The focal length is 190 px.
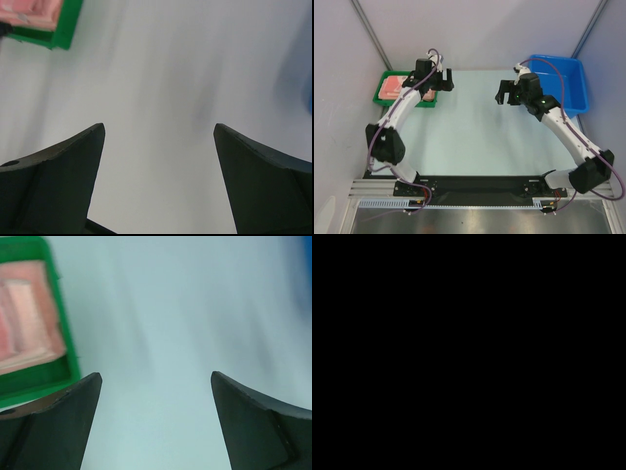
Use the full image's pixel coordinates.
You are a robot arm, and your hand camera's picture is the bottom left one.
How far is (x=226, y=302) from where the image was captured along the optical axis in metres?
0.394

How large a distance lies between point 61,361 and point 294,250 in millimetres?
563

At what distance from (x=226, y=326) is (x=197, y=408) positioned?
0.581 feet

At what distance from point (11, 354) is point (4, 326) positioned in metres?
0.040

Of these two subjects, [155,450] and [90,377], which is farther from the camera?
[155,450]

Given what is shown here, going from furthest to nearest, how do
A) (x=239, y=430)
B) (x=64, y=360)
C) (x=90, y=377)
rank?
1. (x=64, y=360)
2. (x=90, y=377)
3. (x=239, y=430)

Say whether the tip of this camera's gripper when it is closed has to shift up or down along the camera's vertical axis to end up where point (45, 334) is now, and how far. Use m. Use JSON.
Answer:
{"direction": "up", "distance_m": 0.042}

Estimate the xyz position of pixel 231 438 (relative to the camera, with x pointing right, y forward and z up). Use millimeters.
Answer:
(44, 110, -52)

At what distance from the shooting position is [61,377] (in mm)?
323

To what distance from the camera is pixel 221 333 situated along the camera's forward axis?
38.6cm

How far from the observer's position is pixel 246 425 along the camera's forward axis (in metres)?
0.092

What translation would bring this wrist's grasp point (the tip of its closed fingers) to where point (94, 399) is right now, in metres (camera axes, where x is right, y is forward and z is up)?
(-0.042, -0.017, -0.017)

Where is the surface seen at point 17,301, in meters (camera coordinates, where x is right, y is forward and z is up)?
(-0.195, 0.262, 0.069)

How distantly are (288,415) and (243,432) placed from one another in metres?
0.033

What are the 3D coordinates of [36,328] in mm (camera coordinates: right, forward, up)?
(-171, 266, 31)

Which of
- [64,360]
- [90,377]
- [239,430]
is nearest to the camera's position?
[239,430]

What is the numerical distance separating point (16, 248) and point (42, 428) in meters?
0.324

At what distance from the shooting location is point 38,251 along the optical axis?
291 mm

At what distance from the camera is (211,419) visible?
36.8 cm

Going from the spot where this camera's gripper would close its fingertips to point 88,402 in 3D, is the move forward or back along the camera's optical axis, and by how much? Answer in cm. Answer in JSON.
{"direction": "back", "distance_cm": 2.8}

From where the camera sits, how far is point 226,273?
0.401 meters

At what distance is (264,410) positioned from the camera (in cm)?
7.6

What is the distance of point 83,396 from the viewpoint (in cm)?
11.3

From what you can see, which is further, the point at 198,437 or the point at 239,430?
the point at 198,437

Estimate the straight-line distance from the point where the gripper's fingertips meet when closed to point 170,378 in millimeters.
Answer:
214

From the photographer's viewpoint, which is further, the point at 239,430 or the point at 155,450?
the point at 155,450

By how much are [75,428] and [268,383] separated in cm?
40.9
